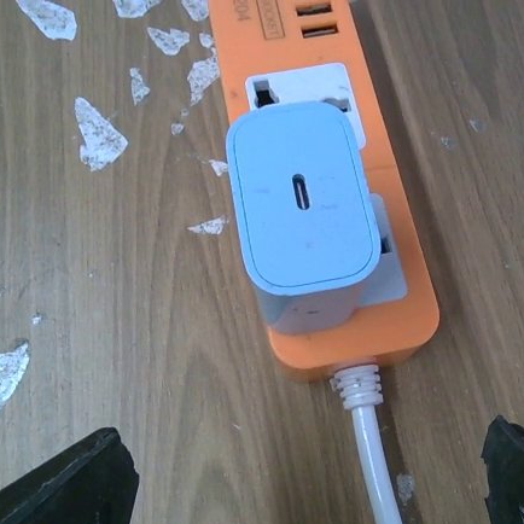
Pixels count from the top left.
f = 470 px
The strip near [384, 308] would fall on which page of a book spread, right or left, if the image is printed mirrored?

left

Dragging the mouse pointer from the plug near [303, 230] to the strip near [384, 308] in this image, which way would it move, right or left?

right

